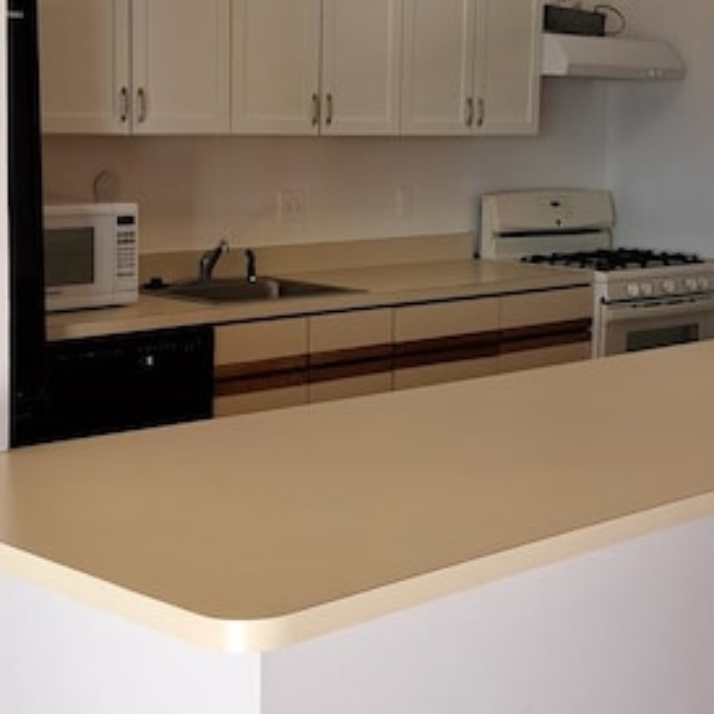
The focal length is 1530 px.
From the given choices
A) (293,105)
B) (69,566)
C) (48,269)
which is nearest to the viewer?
(69,566)

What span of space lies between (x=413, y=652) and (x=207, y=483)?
17.1 inches

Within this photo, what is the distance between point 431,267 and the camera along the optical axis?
5488 millimetres

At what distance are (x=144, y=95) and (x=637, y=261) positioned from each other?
220 cm

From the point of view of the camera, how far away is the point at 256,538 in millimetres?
2040

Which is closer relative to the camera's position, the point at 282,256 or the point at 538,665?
the point at 538,665

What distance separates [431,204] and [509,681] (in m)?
3.58

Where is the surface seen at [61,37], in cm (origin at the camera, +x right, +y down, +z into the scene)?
(-78, -84, 403)

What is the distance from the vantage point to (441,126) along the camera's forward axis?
524cm

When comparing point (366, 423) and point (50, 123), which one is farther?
point (50, 123)

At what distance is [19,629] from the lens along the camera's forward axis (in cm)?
227

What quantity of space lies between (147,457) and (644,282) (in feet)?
10.8

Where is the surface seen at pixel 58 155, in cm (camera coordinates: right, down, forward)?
(-87, -59, 448)

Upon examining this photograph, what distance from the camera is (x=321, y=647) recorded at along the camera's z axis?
1983 mm

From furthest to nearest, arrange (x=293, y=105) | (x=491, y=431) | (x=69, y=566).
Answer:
(x=293, y=105) > (x=491, y=431) > (x=69, y=566)

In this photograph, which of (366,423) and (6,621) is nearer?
(6,621)

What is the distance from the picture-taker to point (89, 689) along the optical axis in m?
2.15

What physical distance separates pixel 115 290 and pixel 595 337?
6.25 feet

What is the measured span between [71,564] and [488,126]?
3.72 meters

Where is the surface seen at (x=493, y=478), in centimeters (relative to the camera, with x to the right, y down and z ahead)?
(21, 19, 237)

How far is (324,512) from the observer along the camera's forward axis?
7.13 ft

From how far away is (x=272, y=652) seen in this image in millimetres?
1894

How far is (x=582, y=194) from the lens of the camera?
6.09 meters
